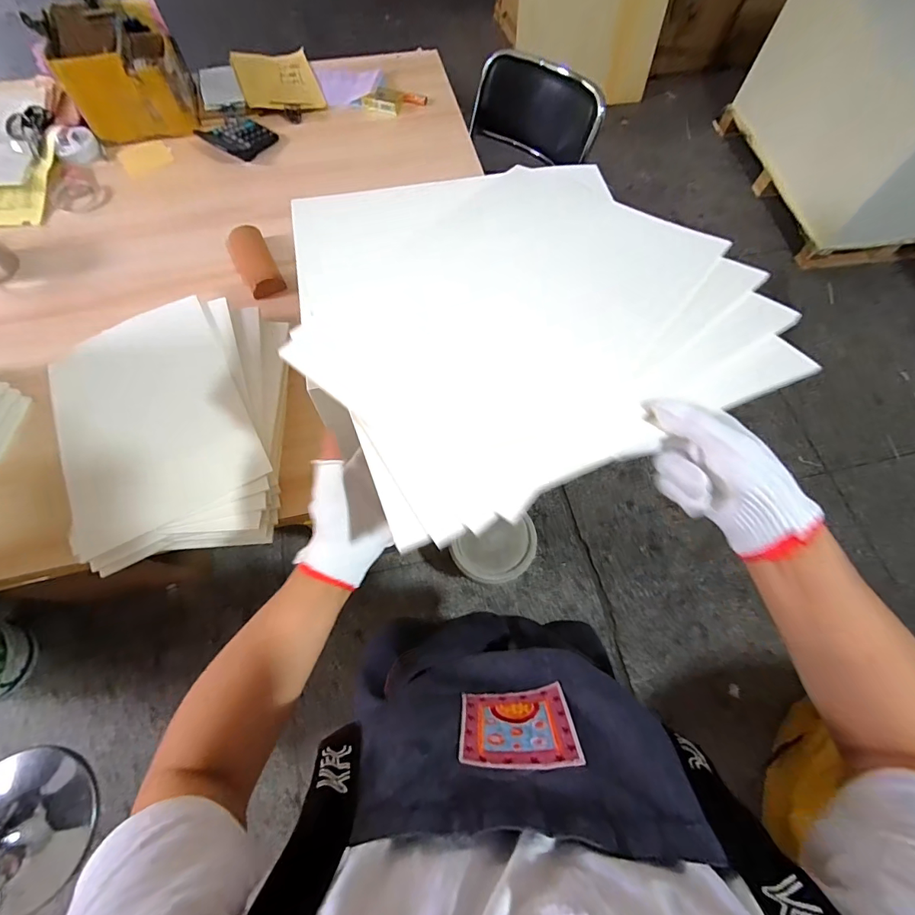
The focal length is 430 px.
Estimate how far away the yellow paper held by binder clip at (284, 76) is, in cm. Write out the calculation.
Endpoints: (230, 53), (326, 107)
Physical size ≈ 27.6 cm
Apparent size = sqrt((326 - 230)^2 + (107 - 53)^2) = 110 px
Depth = focal length * physical size / apparent size = 430 * 27.6 / 110 = 107.9 cm
